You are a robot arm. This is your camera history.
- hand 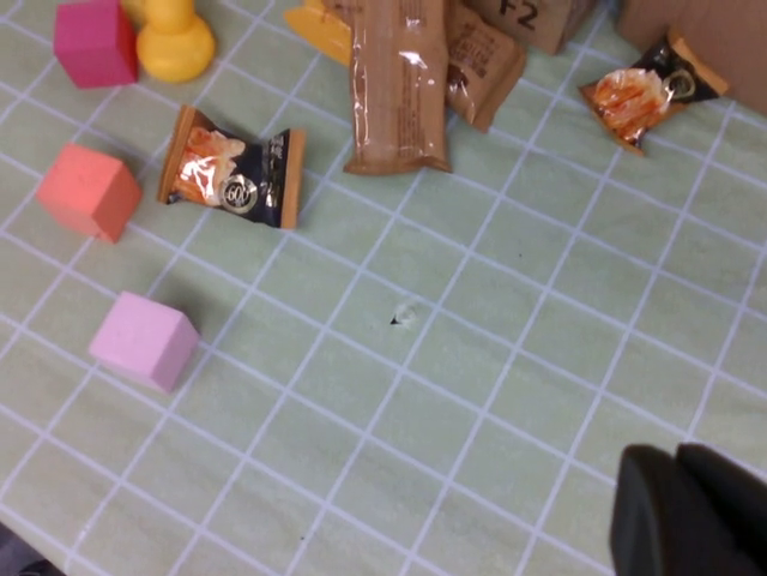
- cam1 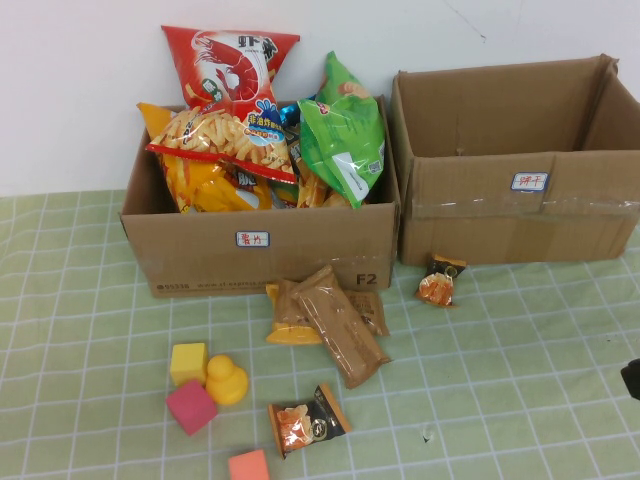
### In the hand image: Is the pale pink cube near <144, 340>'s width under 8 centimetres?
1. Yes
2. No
1.

